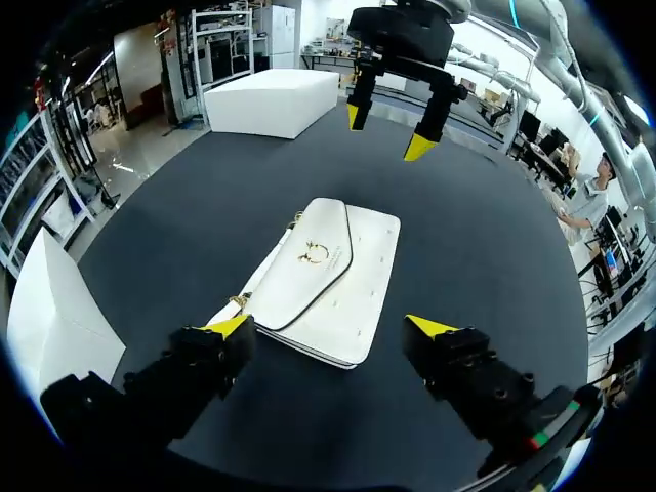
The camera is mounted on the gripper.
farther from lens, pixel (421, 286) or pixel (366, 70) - pixel (421, 286)
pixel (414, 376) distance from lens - 0.219 m
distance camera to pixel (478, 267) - 0.326 m
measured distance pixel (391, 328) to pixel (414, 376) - 0.074 m
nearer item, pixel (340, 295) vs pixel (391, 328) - pixel (340, 295)
